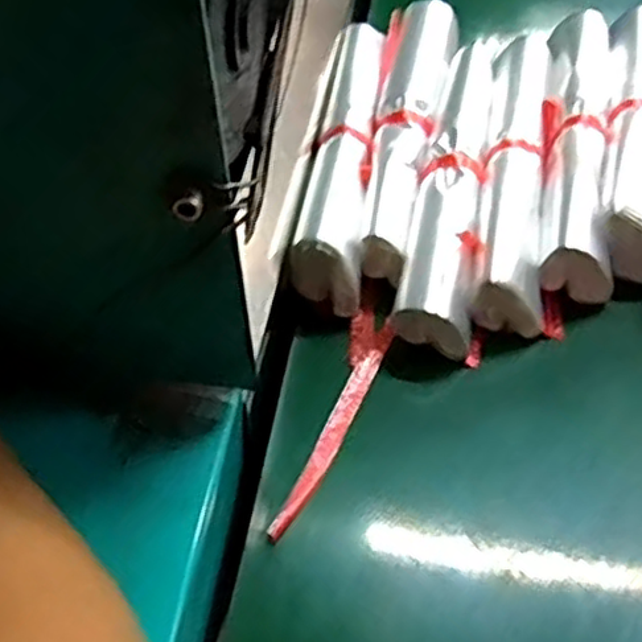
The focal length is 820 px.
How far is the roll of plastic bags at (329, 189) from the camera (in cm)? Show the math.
Edges: (349, 25), (323, 307)
Real span: about 18.3 cm
Span in pixels = sqrt((349 - 323)^2 + (307 - 25)^2) = 283 px
Depth = focal length * real span / span in pixels = 820 * 18.3 / 283 = 53.0 cm
